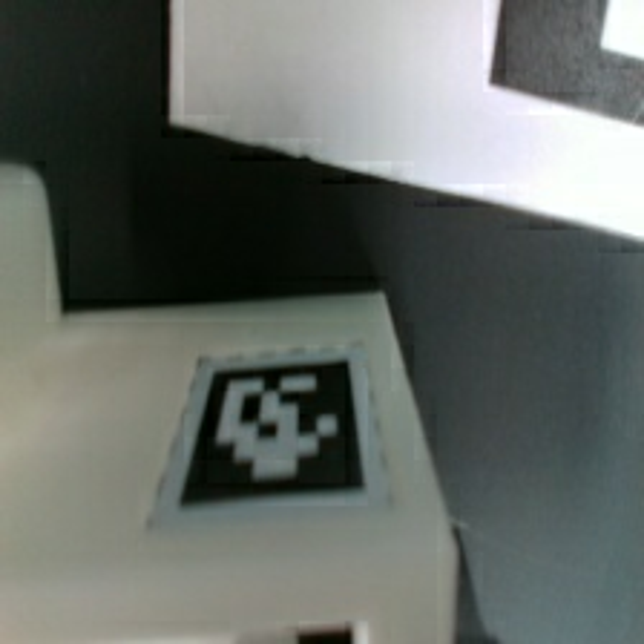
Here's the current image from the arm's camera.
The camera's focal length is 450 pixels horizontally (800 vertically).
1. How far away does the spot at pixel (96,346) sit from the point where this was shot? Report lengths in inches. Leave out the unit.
3.2
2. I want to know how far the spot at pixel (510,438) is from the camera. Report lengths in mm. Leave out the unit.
92
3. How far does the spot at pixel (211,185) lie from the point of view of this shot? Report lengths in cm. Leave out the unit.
7.9
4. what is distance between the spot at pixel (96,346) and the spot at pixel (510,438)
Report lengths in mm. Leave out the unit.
80
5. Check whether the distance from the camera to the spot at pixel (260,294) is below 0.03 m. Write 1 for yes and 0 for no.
0
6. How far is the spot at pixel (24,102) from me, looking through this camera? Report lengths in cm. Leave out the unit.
7.5
